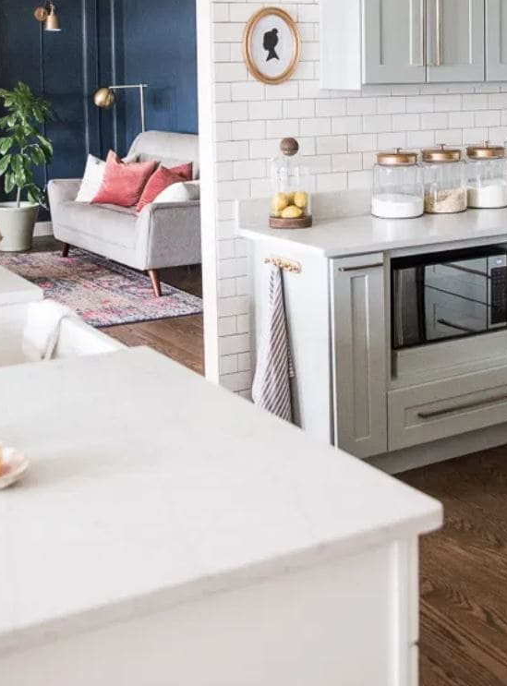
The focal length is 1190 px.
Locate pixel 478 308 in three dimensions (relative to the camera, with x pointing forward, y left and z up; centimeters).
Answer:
(454, -87, 13)

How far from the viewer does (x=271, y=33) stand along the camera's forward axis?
14.6 feet

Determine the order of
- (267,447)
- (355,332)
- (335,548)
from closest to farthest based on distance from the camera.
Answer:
1. (335,548)
2. (267,447)
3. (355,332)

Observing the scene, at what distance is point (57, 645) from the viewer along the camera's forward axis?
1.53 meters

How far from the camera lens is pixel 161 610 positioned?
5.17 feet

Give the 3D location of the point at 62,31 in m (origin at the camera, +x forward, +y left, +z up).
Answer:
(10.58, 1.73, 2.81)

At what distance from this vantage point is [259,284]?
14.9 feet

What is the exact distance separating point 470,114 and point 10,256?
18.8 ft

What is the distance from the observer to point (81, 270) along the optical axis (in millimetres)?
9217

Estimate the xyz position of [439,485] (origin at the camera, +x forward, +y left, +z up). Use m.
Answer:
(4.37, -0.68, -0.52)

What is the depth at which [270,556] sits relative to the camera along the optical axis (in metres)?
1.61

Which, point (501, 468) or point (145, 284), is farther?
point (145, 284)

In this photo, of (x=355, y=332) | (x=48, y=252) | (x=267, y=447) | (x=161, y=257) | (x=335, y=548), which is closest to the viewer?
(x=335, y=548)

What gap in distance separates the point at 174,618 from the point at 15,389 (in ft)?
3.08

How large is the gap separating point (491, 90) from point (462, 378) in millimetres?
1406

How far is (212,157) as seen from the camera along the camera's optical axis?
4466 mm

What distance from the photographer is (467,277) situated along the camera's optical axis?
4.47 metres

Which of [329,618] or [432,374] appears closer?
[329,618]

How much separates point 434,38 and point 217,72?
0.88 meters

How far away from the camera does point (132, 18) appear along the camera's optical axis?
1056cm

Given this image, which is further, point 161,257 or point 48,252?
point 48,252

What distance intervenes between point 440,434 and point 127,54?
7178 millimetres

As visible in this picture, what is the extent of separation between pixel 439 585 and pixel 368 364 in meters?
0.95
